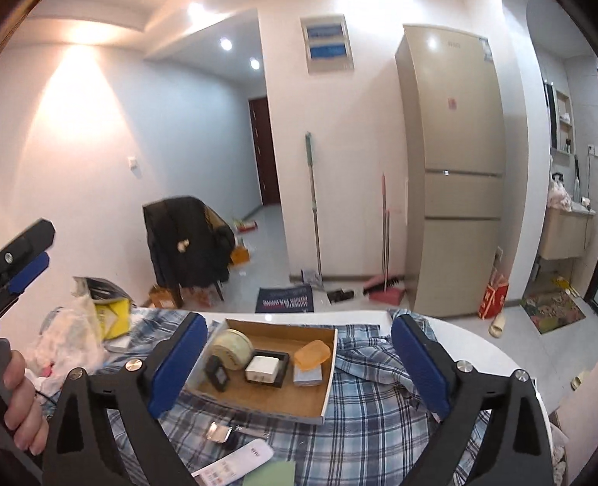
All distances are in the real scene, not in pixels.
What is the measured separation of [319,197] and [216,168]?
201.0cm

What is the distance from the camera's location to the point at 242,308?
1.745m

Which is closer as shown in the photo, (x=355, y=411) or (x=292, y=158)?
(x=355, y=411)

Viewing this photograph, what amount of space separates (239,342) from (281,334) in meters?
0.100

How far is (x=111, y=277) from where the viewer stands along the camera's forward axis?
143.2 cm

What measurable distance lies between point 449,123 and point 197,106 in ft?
9.340

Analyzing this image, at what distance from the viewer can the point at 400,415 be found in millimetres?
266

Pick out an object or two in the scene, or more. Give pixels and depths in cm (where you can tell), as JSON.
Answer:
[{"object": "plaid shirt", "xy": [376, 408], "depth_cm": 29.2}, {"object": "orange lid", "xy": [312, 354], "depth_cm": 37.0}, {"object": "white charger", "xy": [262, 367], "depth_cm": 35.1}, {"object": "white remote", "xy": [233, 464]}, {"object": "round tin", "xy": [231, 348], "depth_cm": 36.3}, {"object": "cardboard box", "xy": [321, 404]}]

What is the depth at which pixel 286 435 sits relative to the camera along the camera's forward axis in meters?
0.266

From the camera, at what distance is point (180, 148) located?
7.512 ft

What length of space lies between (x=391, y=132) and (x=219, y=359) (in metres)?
1.608

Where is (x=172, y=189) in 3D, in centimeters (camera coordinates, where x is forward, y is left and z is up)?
(221.7, 133.0, 57.7)

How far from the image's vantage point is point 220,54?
2121 millimetres

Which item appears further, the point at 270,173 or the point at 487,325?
the point at 270,173

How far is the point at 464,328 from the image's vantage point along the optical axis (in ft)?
3.977

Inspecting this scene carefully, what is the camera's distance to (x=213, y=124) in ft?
9.497

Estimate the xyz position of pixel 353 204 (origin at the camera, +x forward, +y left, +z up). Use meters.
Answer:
(1.648, -0.386, 0.274)
